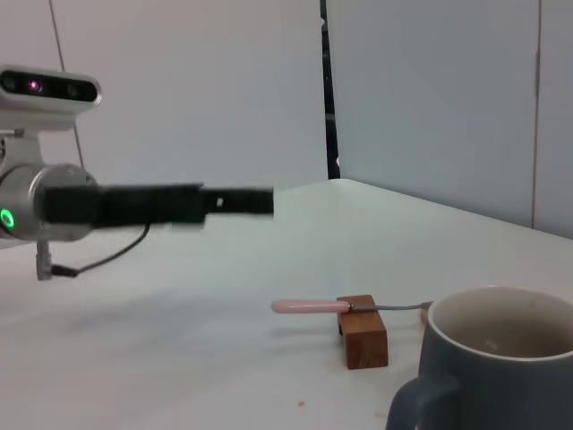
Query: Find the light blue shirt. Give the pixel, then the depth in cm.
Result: no light blue shirt in this image
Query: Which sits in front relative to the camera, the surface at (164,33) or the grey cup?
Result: the grey cup
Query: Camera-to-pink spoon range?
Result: around 41.8 centimeters
